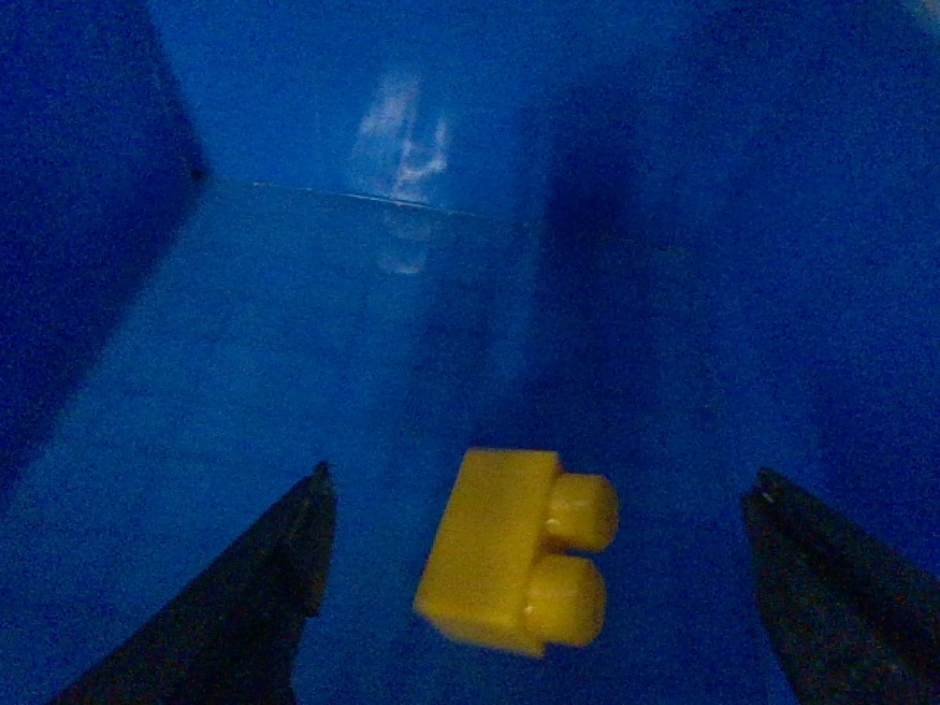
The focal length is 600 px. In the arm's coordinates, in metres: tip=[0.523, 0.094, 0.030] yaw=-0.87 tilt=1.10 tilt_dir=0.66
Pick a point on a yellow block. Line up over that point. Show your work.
Yellow block: at (514, 551)
Going straight down, the gripper lands at: (494, 606)
Error right in the picture ≈ 0.006 m
Error up in the picture ≈ 0.015 m
Picture right, in the arm's axes = (cos(yaw), sin(yaw)) = (cos(-0.87), sin(-0.87)) = (0.645, -0.764)
Picture up, in the arm's axes = (-sin(yaw), cos(yaw)) = (0.764, 0.645)
Move = error right × picture right + error up × picture up = 0.006 × (0.645, -0.764) + 0.015 × (0.764, 0.645) = (0.015, 0.005) m
Target = tip + move = (0.523, 0.094) + (0.015, 0.005) = (0.538, 0.099) m
Length of the move = √(0.015² + 0.005²) = 0.016 m
Lined up before moving (within 0.02 m)? 0.016 < 0.02, so yes
